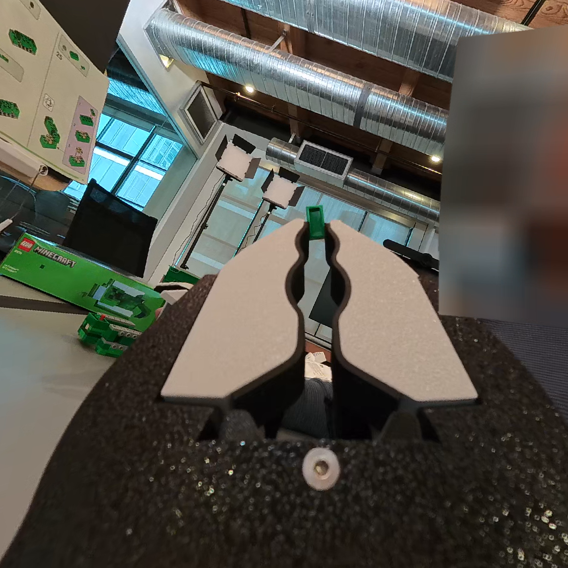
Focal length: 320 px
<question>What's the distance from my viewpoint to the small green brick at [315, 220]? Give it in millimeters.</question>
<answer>131 millimeters</answer>
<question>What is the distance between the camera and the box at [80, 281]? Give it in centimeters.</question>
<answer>60.1 centimeters</answer>
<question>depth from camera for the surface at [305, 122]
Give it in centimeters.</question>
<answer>373.3 centimeters</answer>
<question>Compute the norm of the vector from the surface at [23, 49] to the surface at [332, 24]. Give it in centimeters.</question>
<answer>242.0 centimeters</answer>
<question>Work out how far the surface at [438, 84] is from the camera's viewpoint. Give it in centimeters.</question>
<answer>271.7 centimeters</answer>
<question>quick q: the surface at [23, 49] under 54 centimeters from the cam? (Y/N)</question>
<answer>Y</answer>
